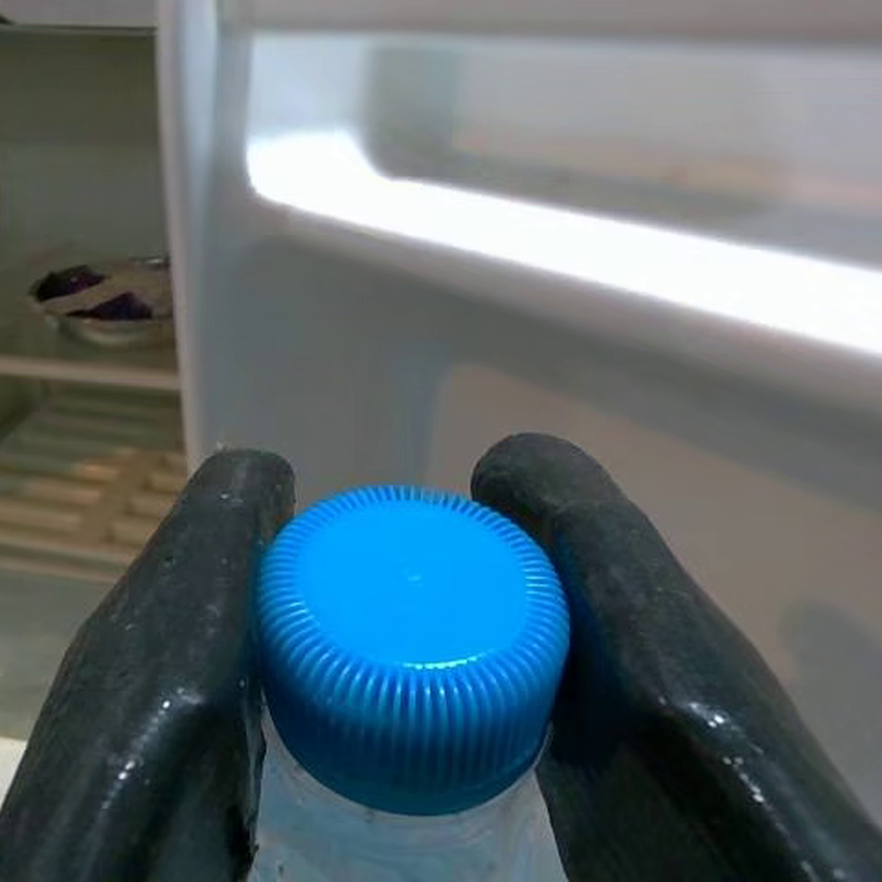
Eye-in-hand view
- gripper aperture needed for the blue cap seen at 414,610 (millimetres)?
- About 27 millimetres across.
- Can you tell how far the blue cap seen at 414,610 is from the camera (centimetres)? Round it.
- The camera is 7 centimetres from the blue cap seen at 414,610.
